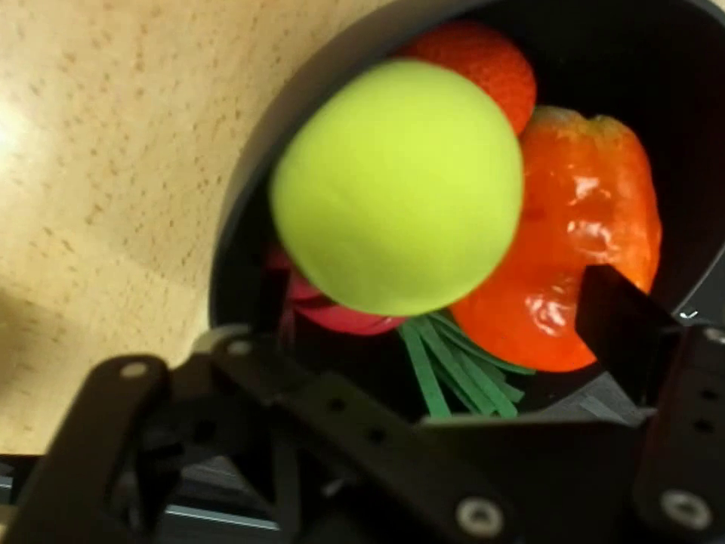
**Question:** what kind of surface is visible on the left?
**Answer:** light speckled wood

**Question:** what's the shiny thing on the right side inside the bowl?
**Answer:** a glossy orange-red toy vegetable, maybe a pepper

**Question:** Can you tell how far the yellow-green ball at pixel (399, 188) is from the camera? I need it in cm. Answer in JSON.
**Answer:** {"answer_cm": 13.2}

**Question:** How far off is the surface at (81, 493) from whoever took this picture? I need it in cm. Answer in JSON.
**Answer:** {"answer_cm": 7.7}

**Question:** From the camera, how far is the surface at (443, 63)? I need it in cm. Answer in JSON.
**Answer:** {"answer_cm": 14.8}

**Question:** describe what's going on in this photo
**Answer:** a black gripper is reaching over a dark bowl holding a few colorful items. there's a yellow-green ball on top, with a shiny orange-red fake vegetable, a textured red piece, something pinkish-red and some green strips around it. light speckled wood shows on the left.

